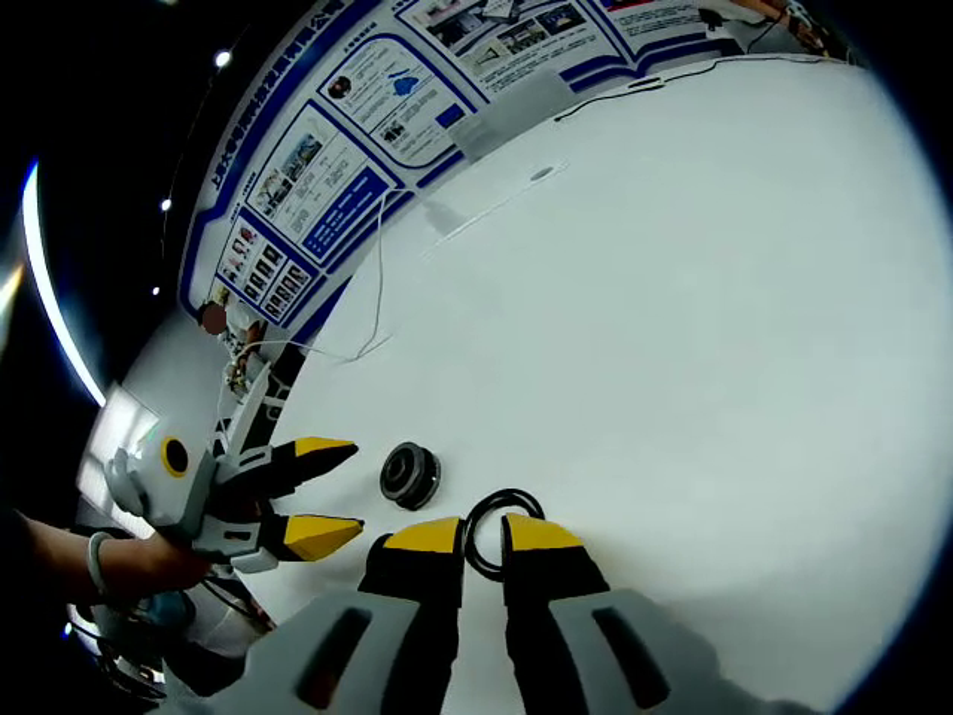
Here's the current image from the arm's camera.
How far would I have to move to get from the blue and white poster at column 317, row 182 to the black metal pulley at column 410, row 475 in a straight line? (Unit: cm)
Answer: About 258.7 cm.
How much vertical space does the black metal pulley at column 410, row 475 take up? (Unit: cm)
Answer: About 2.1 cm.
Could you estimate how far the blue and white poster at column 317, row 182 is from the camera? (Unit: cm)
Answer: About 188.7 cm.
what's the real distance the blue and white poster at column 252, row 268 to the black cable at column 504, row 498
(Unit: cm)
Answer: About 352.0 cm.
